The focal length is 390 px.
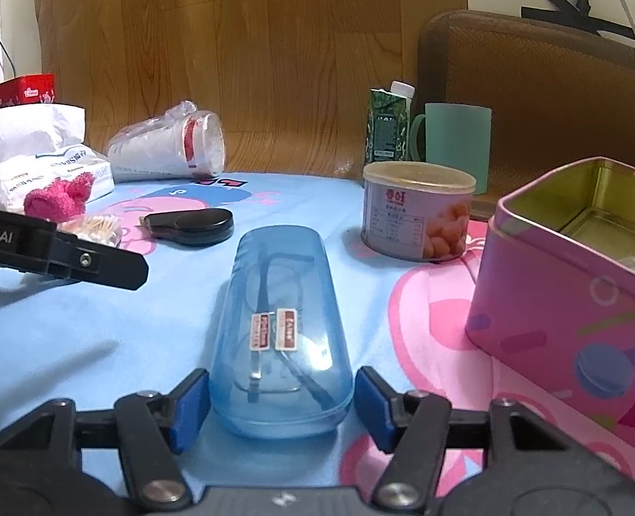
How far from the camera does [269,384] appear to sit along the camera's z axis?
0.11 metres

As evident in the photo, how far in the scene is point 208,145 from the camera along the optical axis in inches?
18.57

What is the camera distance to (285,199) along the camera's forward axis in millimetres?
403

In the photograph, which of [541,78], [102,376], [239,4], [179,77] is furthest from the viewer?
[179,77]

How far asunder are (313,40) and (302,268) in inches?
17.23

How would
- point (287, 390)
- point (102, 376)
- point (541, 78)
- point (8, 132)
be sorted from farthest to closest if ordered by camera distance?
point (541, 78) → point (8, 132) → point (102, 376) → point (287, 390)

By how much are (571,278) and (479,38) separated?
403 millimetres

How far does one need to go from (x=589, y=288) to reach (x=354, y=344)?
0.11m

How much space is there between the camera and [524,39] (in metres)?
0.39

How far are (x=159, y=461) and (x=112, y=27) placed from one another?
71.7 cm

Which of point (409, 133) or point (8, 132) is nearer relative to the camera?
point (8, 132)

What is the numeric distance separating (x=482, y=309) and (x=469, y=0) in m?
0.44

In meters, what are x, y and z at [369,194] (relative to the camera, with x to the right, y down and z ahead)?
(0.038, -0.046, 0.284)

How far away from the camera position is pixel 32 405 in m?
0.14

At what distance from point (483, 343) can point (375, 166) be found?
170mm

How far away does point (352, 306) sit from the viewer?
0.712ft

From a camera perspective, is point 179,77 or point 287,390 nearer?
point 287,390

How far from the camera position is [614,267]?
12.0 cm

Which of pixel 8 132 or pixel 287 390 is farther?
pixel 8 132

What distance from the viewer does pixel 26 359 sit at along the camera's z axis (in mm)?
167

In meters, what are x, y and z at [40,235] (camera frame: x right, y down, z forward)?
(-0.096, -0.009, 0.114)

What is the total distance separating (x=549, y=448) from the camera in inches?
2.65

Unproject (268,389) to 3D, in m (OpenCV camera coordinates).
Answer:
(-0.014, 0.039, 0.112)
